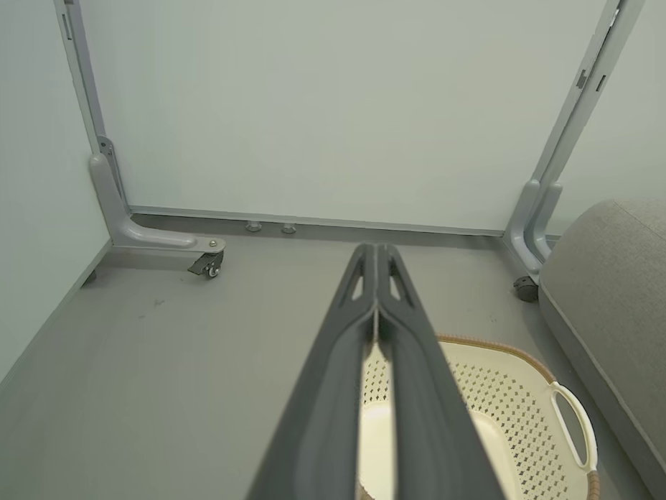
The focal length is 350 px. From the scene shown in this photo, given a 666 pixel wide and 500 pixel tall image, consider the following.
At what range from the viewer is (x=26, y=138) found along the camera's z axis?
0.473 m

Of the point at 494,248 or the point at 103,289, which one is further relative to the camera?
the point at 494,248

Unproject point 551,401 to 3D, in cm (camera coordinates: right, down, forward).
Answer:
(29.4, 20.5, 45.0)

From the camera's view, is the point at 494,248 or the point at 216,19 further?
the point at 494,248

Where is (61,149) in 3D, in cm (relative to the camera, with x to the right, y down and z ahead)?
(-40.8, -15.2, 54.5)

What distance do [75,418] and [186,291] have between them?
27.5 cm

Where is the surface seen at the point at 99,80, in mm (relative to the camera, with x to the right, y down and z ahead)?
(-427, -310, 654)

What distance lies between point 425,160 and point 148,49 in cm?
58.2

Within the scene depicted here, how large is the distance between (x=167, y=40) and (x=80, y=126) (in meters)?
0.209

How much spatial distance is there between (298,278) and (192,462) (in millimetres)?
396

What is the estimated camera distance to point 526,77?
676mm

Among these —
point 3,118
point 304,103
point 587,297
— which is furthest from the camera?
point 304,103

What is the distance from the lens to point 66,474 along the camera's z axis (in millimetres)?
476

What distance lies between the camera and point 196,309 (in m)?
0.709

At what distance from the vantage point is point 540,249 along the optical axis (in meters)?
0.865

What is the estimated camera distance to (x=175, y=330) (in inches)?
26.31

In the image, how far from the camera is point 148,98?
0.678 meters

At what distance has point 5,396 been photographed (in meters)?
0.545

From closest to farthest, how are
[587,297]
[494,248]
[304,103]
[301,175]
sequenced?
[587,297] < [304,103] < [301,175] < [494,248]

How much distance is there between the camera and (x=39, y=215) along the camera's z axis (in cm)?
51.6

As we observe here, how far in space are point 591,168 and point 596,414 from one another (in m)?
0.575

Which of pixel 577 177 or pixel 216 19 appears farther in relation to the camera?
pixel 577 177

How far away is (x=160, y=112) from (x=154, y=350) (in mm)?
445
